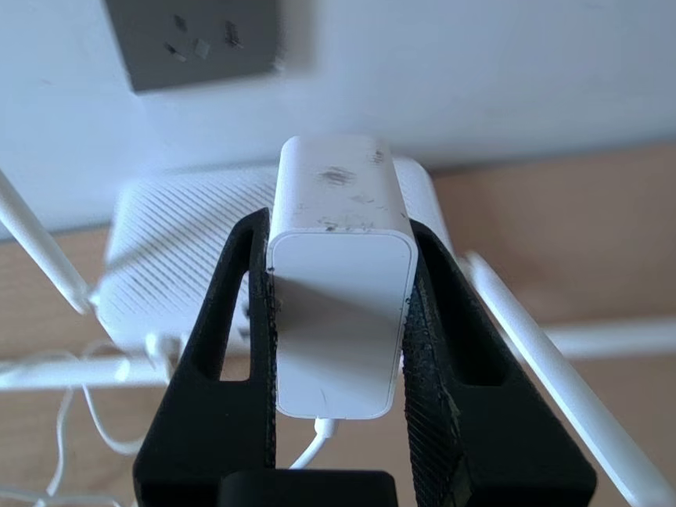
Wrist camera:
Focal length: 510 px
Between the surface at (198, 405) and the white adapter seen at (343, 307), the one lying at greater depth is the white adapter seen at (343, 307).
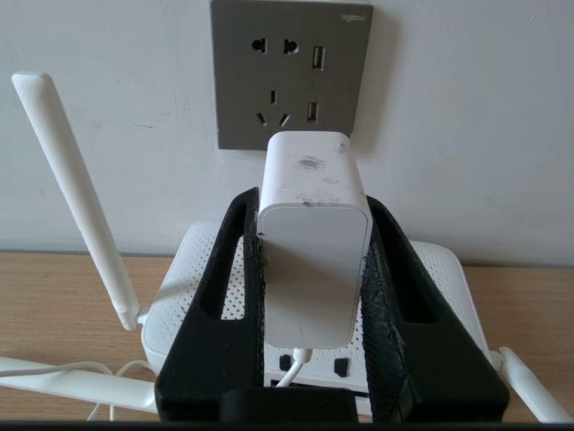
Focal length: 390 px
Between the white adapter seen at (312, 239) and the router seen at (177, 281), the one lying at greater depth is the router.
